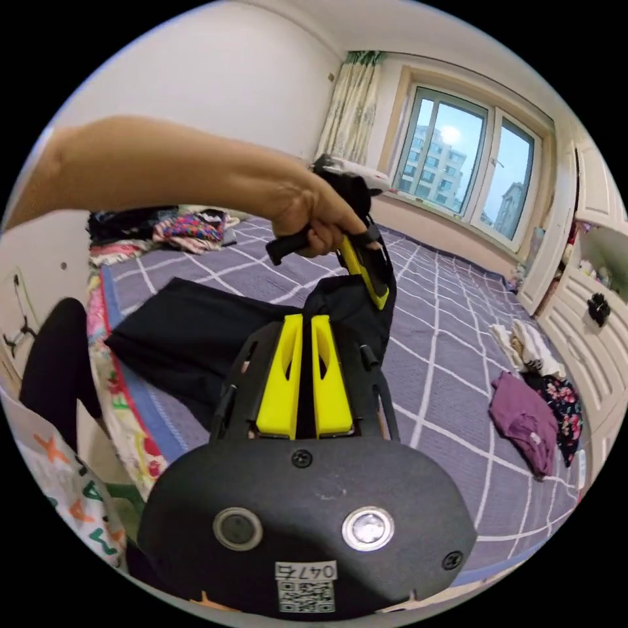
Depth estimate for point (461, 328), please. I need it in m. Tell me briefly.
From where the picture was taken, point (461, 328) is about 0.611 m away.
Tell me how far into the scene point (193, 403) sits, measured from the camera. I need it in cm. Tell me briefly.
Seen from the camera, point (193, 403) lies at a depth of 23.5 cm.
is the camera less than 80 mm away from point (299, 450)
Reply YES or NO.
YES
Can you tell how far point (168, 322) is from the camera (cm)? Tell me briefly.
From the lens, point (168, 322) is about 31.6 cm away.
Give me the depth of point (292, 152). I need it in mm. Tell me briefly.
The range from the camera to point (292, 152) is 1615 mm.
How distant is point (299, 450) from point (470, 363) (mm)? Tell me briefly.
The distance from point (470, 363) to point (299, 450) is 654 mm.
